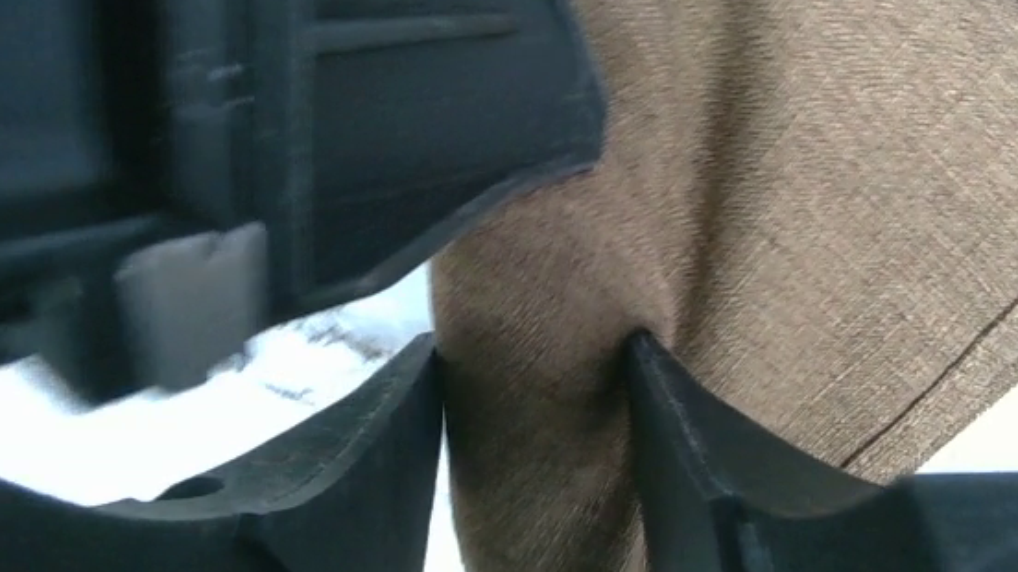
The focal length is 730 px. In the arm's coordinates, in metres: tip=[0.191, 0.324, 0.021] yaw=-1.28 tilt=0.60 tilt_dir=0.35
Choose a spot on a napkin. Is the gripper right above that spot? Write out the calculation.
Napkin: at (838, 178)
Where the gripper would land: (536, 352)
Offset right in the image ≈ 0.061 m
Offset up in the image ≈ 0.035 m
Image right, in the arm's axes = (cos(yaw), sin(yaw)) = (cos(-1.28), sin(-1.28)) = (0.287, -0.958)
Image up, in the arm's axes = (-sin(yaw), cos(yaw)) = (0.958, 0.287)
Move = offset right * image right + offset up * image up = 0.061 * (0.287, -0.958) + 0.035 * (0.958, 0.287) = (0.051, -0.048) m
Goal = tip + move = (0.191, 0.324) + (0.051, -0.048) = (0.242, 0.276) m
Length of the move = sqrt(0.051^2 + (-0.048)^2) = 0.070 m
Lined up (within 0.02 m)? 0.070 >= 0.02, so no
